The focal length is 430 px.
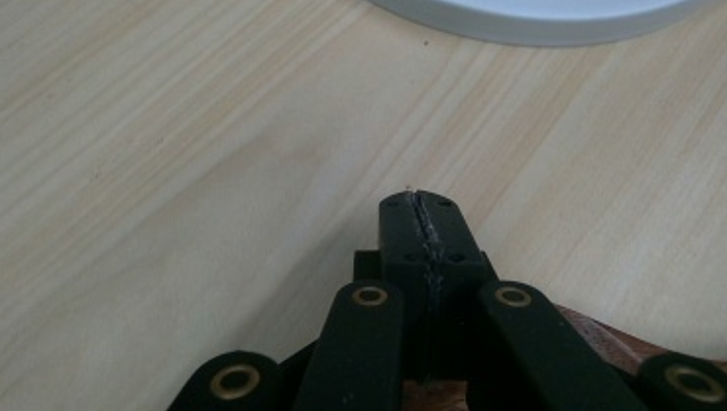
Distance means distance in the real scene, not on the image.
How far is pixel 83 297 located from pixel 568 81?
159 millimetres

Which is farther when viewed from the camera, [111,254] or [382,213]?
[111,254]

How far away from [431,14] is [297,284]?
0.320 ft

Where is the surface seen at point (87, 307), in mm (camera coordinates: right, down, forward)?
(-73, 27, 115)

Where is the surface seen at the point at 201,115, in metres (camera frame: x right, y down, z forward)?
(-0.050, -0.028, 0.134)

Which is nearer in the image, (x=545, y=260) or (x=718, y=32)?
(x=545, y=260)

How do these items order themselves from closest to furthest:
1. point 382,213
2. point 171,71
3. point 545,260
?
point 382,213
point 545,260
point 171,71

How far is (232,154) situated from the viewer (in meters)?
0.129

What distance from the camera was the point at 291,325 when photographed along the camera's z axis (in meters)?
0.113

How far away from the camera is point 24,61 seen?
5.51 inches

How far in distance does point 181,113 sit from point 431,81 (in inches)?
3.13

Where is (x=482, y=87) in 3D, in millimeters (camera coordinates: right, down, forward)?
(39, -38, 137)

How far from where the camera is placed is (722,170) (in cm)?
12.8

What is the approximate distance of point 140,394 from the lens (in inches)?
4.24

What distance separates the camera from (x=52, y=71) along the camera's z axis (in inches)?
5.47

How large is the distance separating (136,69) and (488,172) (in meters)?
0.117

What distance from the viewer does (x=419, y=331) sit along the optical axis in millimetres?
77

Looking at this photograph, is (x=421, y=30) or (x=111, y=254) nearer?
(x=111, y=254)

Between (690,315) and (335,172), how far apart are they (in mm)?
107

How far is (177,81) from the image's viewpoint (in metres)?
0.138

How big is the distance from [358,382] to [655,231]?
0.364ft

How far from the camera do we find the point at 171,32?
0.472 ft

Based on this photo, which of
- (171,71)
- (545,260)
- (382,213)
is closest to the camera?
(382,213)
